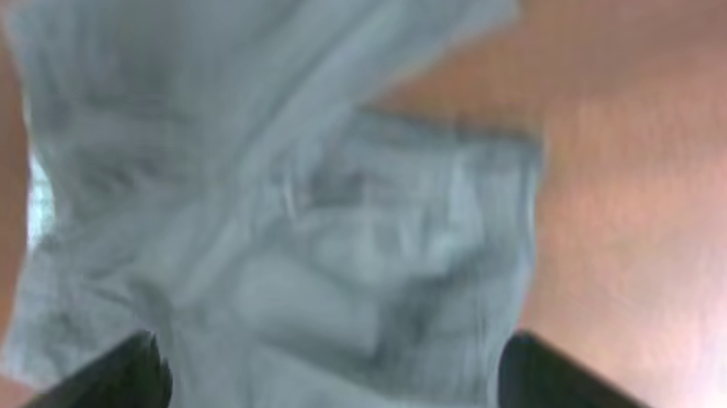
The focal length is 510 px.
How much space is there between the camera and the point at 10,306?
543 mm

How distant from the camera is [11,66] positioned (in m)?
0.56

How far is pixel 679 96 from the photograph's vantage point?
35.0 cm

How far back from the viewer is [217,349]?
0.44 metres

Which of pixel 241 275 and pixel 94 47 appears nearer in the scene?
pixel 241 275

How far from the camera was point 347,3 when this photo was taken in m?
0.41

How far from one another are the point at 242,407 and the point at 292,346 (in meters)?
0.07

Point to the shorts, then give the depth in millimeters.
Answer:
[273, 190], 424 millimeters

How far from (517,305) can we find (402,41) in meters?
0.22

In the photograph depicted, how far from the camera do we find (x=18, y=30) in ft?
1.77

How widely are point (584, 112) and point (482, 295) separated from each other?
0.491ft

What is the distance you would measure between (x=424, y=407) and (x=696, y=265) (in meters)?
0.21

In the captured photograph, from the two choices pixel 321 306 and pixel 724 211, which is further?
pixel 321 306

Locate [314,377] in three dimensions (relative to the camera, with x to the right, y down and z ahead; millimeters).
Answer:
(-40, 139, 415)

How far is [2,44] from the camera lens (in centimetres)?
56.2

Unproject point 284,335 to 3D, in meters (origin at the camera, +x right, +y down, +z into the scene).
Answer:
(-0.065, 0.107, 0.421)

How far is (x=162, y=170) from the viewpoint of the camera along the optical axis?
0.46m
